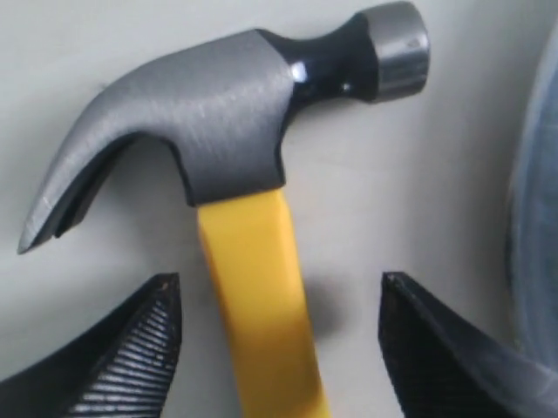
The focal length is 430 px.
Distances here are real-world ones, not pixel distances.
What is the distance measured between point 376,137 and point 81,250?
3.75 inches

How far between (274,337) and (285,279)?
16 millimetres

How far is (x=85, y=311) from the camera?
136 mm

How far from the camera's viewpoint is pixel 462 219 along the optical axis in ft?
0.423

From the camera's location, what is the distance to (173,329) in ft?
0.360

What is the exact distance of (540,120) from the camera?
0.376ft

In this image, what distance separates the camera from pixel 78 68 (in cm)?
12.3

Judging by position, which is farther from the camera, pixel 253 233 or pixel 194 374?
pixel 194 374

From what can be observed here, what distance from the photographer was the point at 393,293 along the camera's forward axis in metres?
0.107

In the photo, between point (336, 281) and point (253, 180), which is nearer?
point (253, 180)

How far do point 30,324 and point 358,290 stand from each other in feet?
0.342

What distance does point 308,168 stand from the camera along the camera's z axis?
12.7 cm

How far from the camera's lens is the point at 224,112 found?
98 mm

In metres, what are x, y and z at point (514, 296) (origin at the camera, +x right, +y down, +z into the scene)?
(0.070, 0.032, 0.128)

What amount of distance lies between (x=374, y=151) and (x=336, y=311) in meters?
0.051

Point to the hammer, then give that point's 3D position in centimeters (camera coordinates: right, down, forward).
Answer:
(228, 122), at (-1.1, -1.5, 9.9)

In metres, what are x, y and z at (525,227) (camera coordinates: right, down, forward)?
(0.070, 0.011, 0.122)
